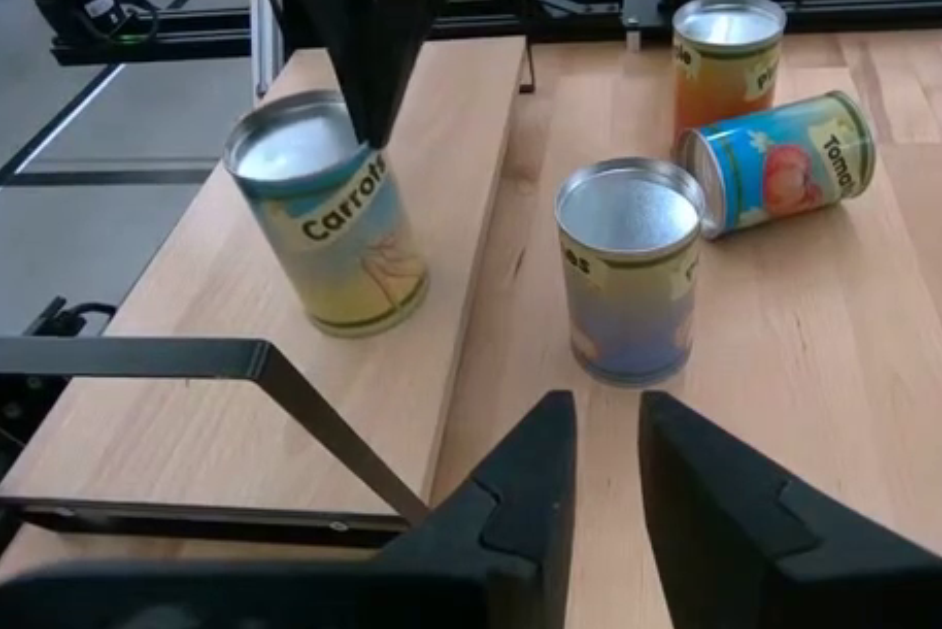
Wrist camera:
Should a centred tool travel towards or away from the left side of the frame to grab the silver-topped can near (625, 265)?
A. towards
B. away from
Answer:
B
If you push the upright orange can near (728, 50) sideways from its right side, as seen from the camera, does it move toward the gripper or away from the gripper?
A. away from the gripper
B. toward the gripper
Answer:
B
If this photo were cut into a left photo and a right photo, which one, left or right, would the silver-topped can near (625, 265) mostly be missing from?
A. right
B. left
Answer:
B
